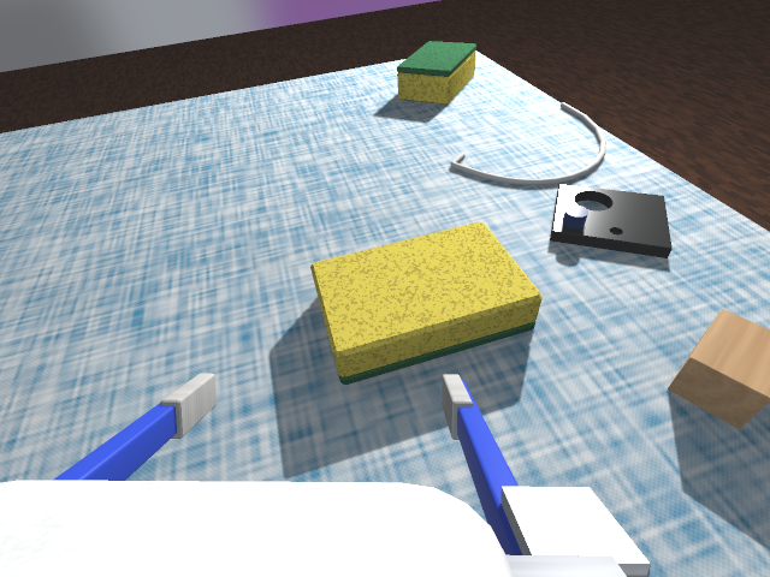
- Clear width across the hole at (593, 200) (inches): 1 inch
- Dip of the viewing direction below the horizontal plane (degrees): 45°
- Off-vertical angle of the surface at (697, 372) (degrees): 0°
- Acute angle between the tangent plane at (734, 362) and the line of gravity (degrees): 90°
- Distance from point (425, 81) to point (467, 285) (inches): 12 inches
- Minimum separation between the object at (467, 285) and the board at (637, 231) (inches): 2 inches
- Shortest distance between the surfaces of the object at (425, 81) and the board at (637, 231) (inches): 7 inches
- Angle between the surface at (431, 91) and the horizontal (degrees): 90°
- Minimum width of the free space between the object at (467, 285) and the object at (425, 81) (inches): 10 inches
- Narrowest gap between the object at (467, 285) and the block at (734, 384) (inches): 3 inches
